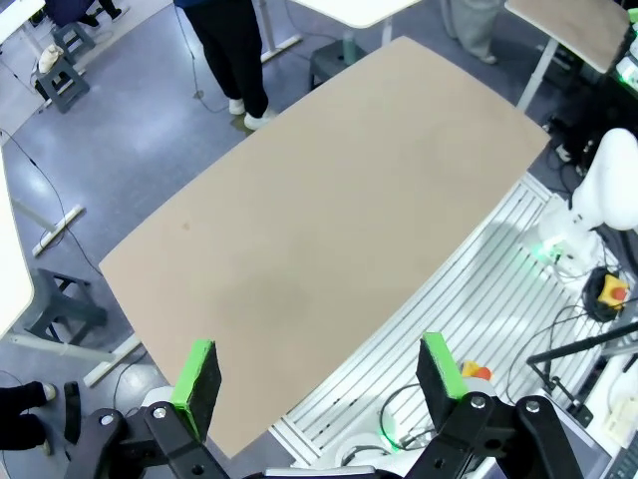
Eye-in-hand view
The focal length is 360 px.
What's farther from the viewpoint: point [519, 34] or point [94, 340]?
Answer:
point [519, 34]
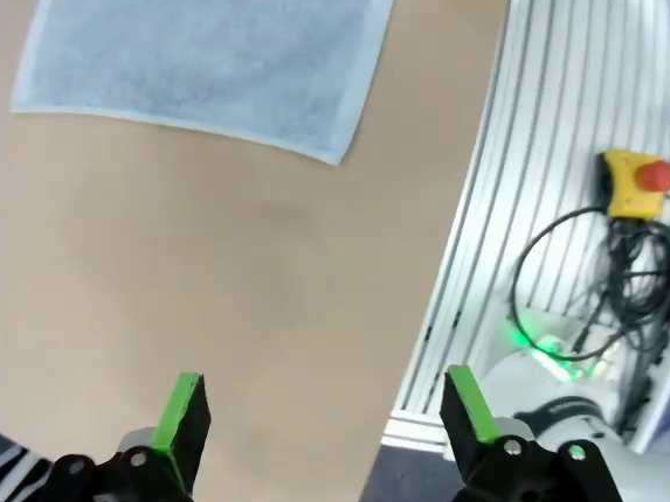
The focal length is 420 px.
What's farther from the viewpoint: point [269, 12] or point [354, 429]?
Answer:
point [354, 429]
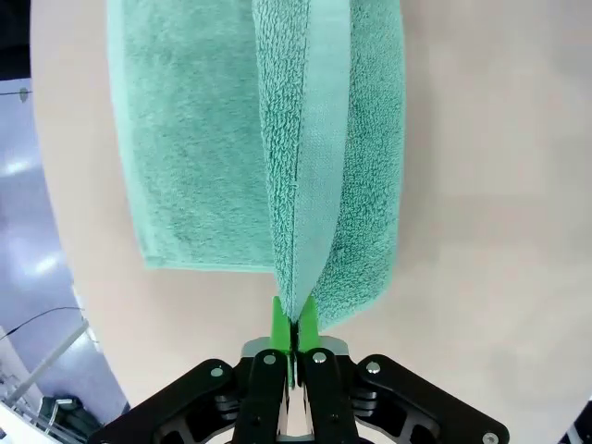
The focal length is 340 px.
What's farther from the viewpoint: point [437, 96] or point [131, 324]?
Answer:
point [131, 324]
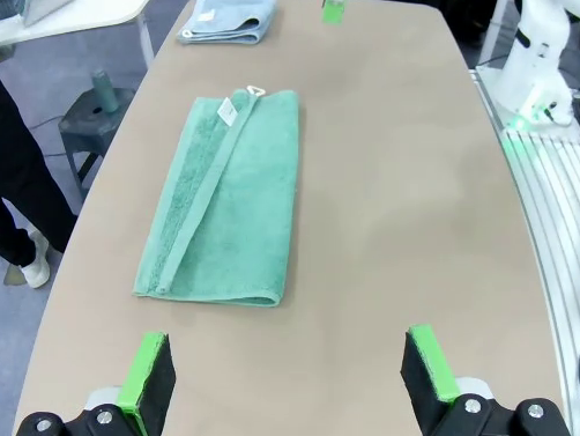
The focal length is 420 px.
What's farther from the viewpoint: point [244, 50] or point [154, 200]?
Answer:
point [244, 50]
